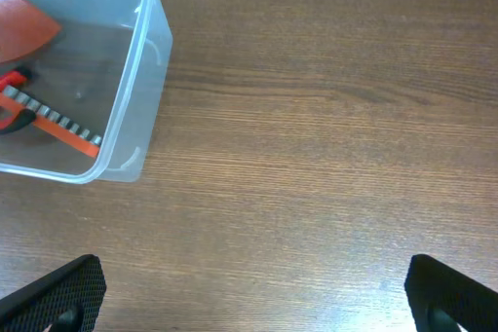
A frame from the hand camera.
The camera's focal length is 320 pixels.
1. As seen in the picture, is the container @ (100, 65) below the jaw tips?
no
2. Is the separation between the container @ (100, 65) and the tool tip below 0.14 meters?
no
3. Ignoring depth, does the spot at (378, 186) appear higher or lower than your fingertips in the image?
higher
